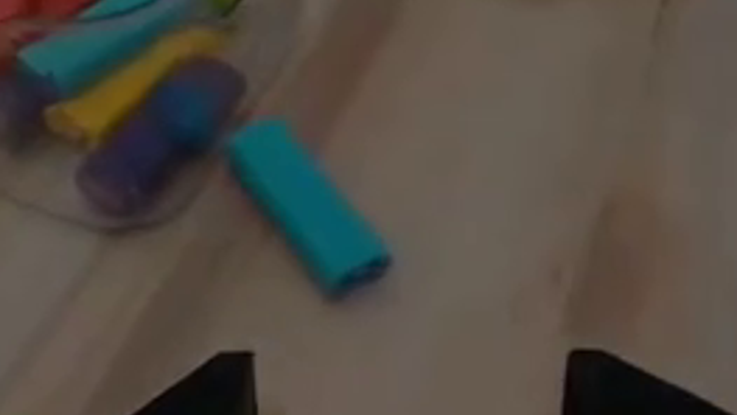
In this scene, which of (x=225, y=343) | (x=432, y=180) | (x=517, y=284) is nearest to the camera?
(x=225, y=343)

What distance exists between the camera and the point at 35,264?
317 millimetres

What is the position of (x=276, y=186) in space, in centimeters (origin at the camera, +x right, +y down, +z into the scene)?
(-3.4, -0.7, 33.0)

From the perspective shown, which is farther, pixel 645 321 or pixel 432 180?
pixel 432 180

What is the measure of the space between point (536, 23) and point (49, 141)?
0.726 ft

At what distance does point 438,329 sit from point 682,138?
0.472ft

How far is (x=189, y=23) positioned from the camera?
375 mm

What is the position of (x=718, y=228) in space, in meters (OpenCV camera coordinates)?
(0.134, 0.008, 0.351)

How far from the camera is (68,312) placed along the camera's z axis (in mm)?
306

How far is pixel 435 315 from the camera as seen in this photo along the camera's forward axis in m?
0.317

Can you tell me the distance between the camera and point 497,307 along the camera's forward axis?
32.1cm

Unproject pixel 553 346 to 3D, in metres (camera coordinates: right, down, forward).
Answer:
(0.063, 0.048, 0.312)

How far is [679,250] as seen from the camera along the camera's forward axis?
344mm

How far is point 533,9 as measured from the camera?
42.9 cm

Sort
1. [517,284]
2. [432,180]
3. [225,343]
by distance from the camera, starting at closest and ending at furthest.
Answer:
[225,343] → [517,284] → [432,180]

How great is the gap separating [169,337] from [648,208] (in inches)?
7.40

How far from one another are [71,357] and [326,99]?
5.93 inches

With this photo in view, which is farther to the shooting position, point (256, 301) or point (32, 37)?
point (32, 37)

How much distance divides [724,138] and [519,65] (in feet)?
0.297

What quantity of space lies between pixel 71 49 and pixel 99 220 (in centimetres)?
6.7

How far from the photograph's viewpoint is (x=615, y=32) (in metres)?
0.423

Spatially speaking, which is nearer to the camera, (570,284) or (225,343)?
(225,343)

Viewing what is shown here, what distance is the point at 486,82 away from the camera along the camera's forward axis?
0.394 m
